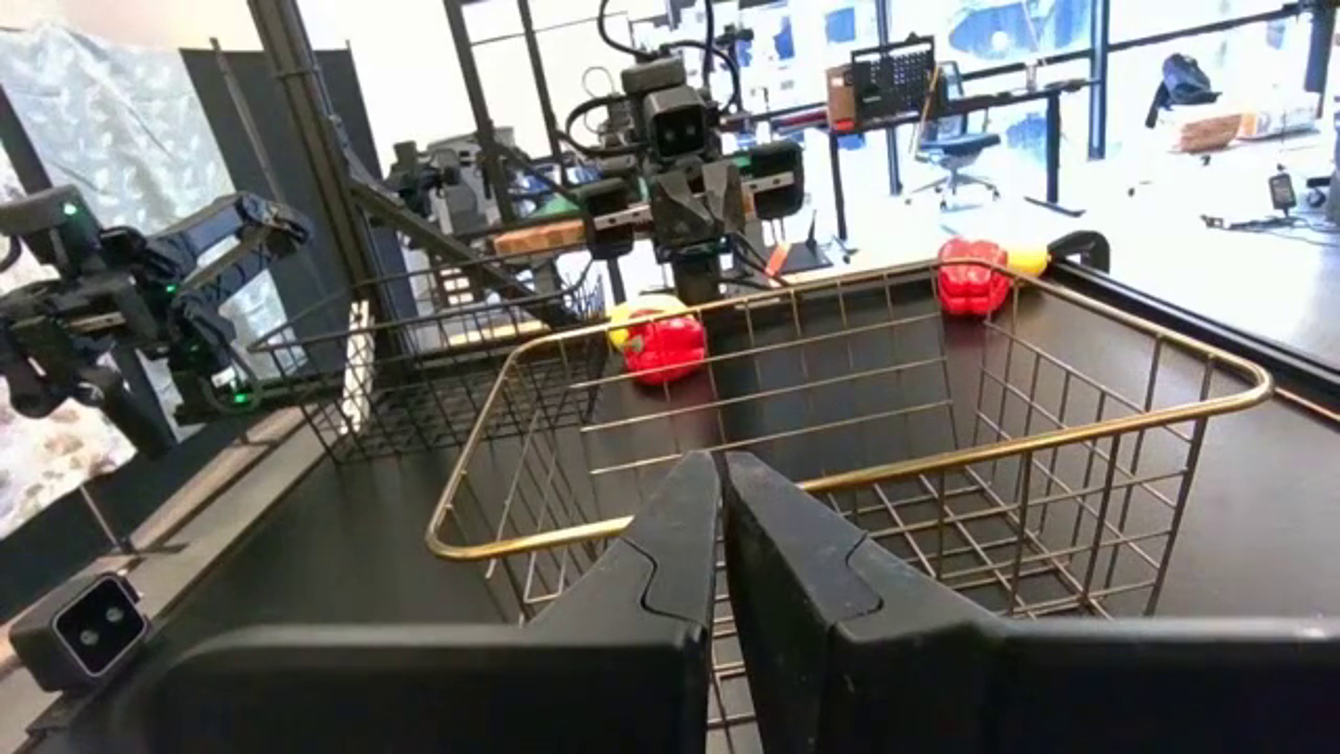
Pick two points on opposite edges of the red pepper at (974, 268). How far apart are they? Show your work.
Physical size ≈ 6.4 cm
Edge pixels: (974, 241), (974, 315)
Size in the image = 315 - 241 = 74 px
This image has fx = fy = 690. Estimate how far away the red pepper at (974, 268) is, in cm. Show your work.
Distance = focal length · physical size / size in the image = 690 · 6.4 / 74 = 59.7 cm
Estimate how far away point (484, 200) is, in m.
1.620
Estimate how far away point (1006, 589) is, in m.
0.310
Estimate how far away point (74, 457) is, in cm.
60.2
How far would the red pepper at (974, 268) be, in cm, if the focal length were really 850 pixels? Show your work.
Distance = focal length · physical size / size in the image = 850 · 6.4 / 74 = 73.5 cm
